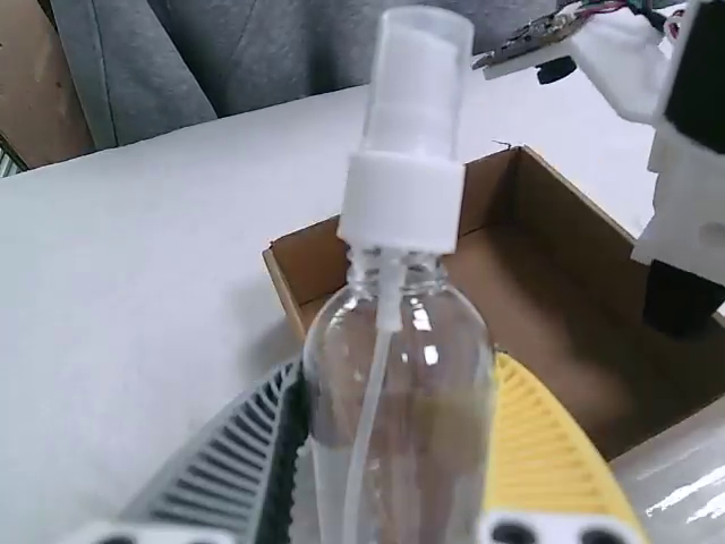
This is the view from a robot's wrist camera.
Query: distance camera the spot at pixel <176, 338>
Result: The z-distance from the camera to the spot at pixel <176, 338> is 30.1cm.
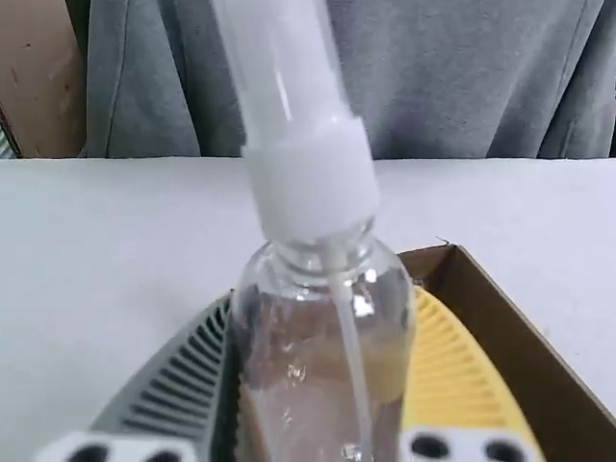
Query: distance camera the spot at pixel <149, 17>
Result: The z-distance from the camera to the spot at pixel <149, 17> is 36.6cm.
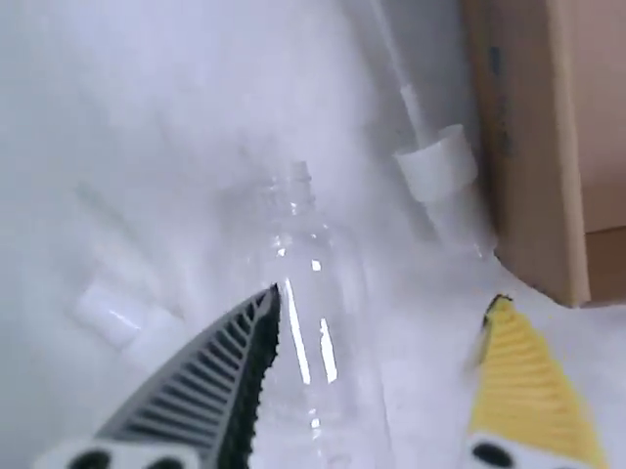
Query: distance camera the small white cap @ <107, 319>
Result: The z-distance from the camera to the small white cap @ <107, 319> is 16.0cm.
